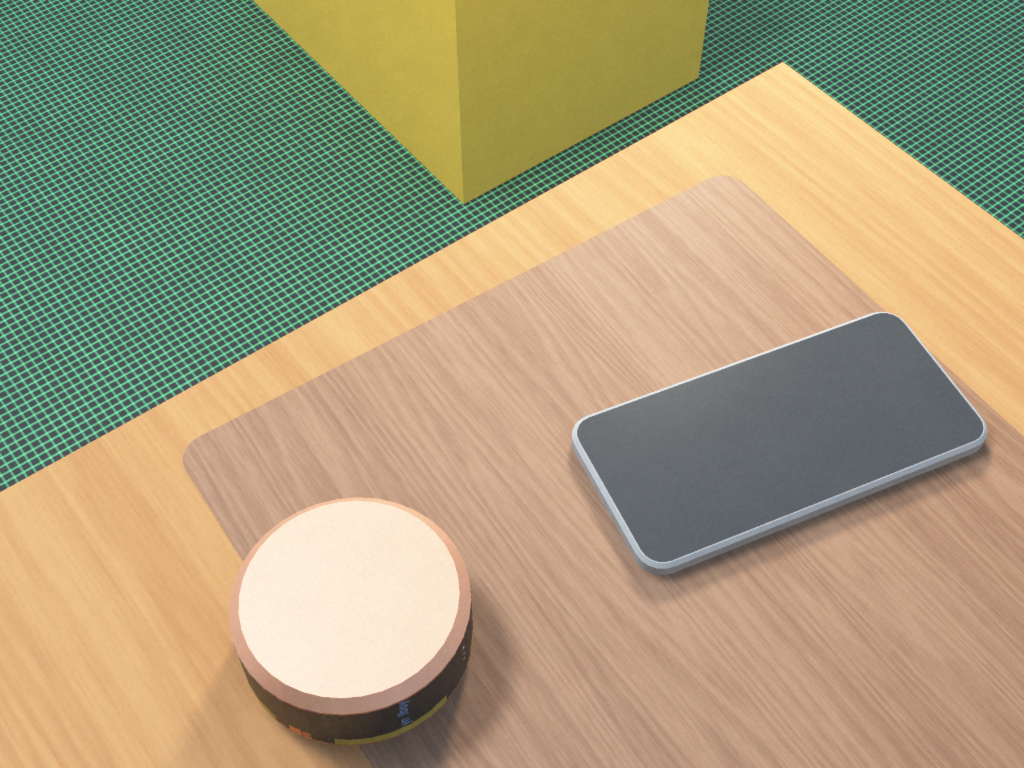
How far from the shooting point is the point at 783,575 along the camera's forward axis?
1.672 feet

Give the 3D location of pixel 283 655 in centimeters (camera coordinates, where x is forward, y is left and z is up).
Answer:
(45.2, 7.7, -9.2)

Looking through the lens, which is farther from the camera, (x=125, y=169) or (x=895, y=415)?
(x=125, y=169)

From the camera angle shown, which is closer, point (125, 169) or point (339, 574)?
point (339, 574)

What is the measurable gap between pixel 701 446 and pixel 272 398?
18.0 centimetres

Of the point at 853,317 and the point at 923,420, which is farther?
the point at 853,317

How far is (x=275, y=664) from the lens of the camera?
45.0 centimetres

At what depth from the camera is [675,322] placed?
58.5cm

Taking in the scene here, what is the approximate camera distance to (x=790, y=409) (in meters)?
0.547

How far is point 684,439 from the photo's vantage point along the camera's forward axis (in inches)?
21.17

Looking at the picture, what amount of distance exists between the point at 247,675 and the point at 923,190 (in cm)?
38.7

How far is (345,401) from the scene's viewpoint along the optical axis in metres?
0.560

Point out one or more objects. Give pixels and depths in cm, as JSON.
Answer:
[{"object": "phone", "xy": [774, 440], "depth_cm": 53.7}]

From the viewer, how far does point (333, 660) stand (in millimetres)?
451

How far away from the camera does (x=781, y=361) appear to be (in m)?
0.562

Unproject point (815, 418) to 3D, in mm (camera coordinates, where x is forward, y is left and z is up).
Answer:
(544, -124, -14)

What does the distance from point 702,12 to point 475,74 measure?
411 mm

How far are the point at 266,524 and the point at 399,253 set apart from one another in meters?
1.298
